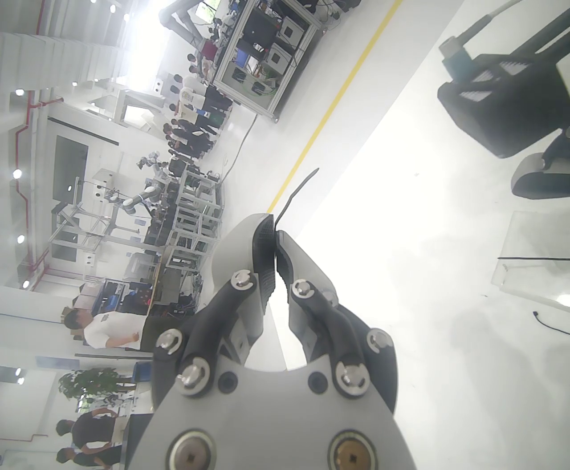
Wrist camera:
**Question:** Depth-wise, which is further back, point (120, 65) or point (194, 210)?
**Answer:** point (120, 65)

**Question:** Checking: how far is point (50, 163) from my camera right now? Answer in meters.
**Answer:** 4.86

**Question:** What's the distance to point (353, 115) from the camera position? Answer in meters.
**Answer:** 1.65

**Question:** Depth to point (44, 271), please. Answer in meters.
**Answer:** 5.18

